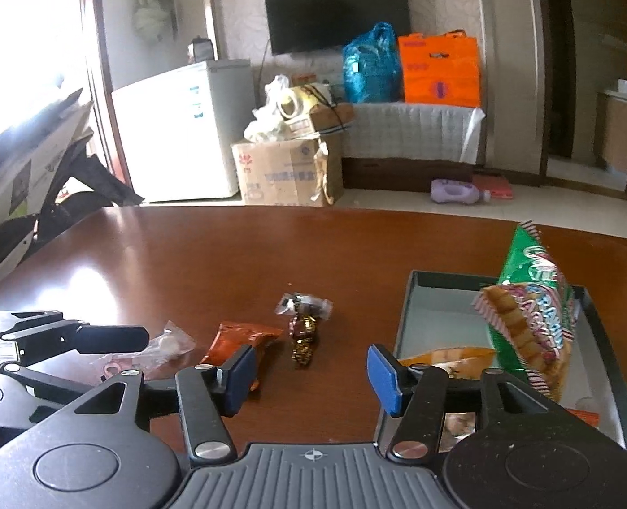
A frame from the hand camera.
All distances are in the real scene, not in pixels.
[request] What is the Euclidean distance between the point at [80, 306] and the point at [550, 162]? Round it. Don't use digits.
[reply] Three hundred twenty-eight centimetres.
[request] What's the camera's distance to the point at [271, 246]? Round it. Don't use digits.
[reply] Forty-four centimetres.
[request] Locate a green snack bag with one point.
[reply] [535, 305]
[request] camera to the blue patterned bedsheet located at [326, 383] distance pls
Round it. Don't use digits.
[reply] Not found.
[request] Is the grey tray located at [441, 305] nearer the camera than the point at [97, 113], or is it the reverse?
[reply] The grey tray located at [441, 305].
